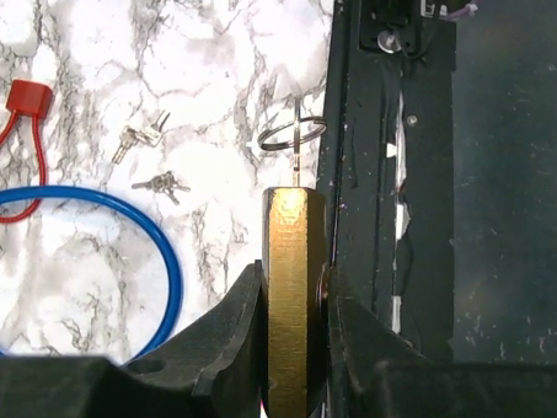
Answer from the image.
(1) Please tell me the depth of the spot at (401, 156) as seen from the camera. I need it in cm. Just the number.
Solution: 51.2
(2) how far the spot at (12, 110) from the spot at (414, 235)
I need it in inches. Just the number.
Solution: 16.4
